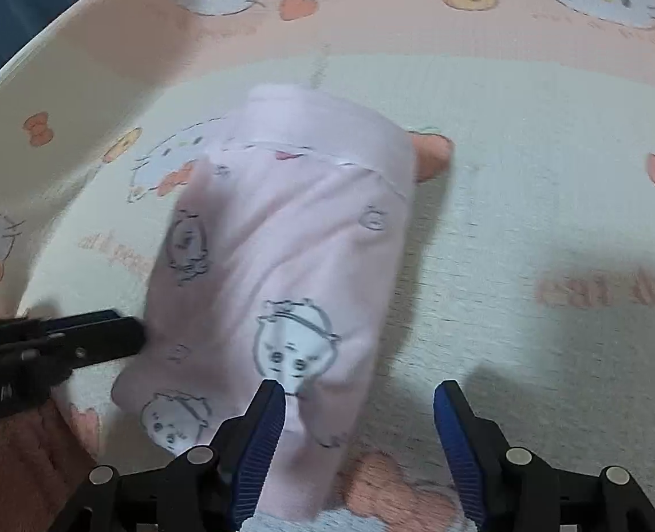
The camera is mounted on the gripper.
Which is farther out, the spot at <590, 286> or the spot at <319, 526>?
The spot at <590, 286>.

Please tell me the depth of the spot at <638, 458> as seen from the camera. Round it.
10 cm.

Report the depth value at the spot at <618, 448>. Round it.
10 cm.

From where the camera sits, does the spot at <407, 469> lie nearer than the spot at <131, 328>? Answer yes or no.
Yes.

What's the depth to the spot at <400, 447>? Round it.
14 cm.

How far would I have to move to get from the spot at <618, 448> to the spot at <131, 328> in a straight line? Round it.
25 cm.

